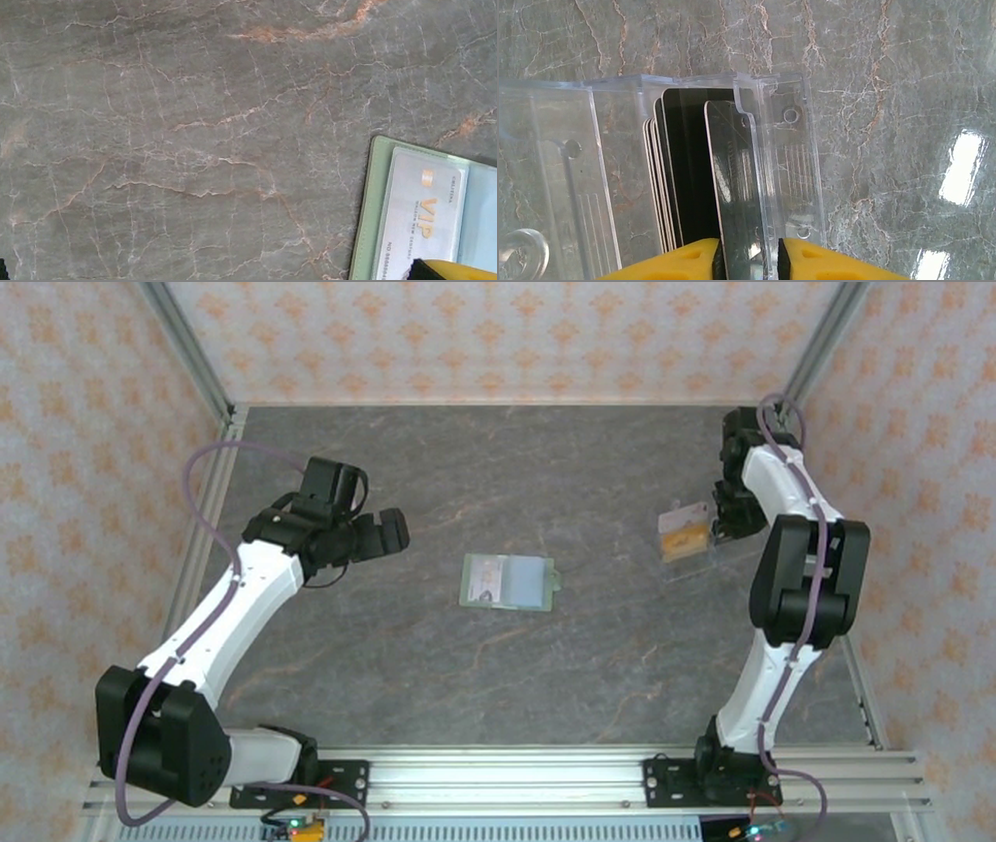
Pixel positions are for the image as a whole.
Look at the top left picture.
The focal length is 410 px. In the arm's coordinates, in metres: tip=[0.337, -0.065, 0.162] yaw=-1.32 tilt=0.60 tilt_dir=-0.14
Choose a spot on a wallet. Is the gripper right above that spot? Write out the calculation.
Wallet: pixel (496, 220)
Spot straight below the gripper: (148, 211)
Error right in the image ≈ 0.241 m
Error up in the image ≈ -0.015 m
Image right, in the arm's axes = (cos(yaw), sin(yaw)) = (cos(-1.32), sin(-1.32)) = (0.248, -0.969)
Image up, in the arm's axes = (-sin(yaw), cos(yaw)) = (0.969, 0.248)
Move = error right × image right + error up × image up = 0.241 × (0.248, -0.969) + (-0.015) × (0.969, 0.248) = (0.045, -0.237) m
New position = tip + move = (0.337, -0.065) + (0.045, -0.237) = (0.382, -0.302) m
Distance to move = √(0.045² + (-0.237)²) = 0.241 m
Lined up (within 0.02 m)? 0.241 ≥ 0.02, so no
